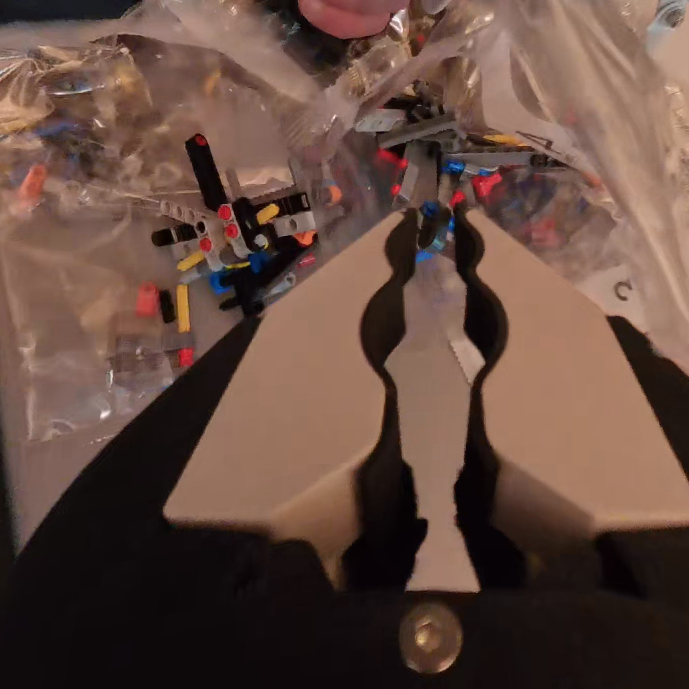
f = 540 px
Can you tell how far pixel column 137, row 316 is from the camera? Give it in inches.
The camera is 11.2 inches from pixel column 137, row 316.
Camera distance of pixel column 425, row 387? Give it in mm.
I'd say 282 millimetres.
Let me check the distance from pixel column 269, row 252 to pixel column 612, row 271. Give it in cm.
The distance is about 18.9 centimetres.
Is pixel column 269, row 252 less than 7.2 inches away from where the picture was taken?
No
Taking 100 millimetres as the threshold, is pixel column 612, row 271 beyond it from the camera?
Yes
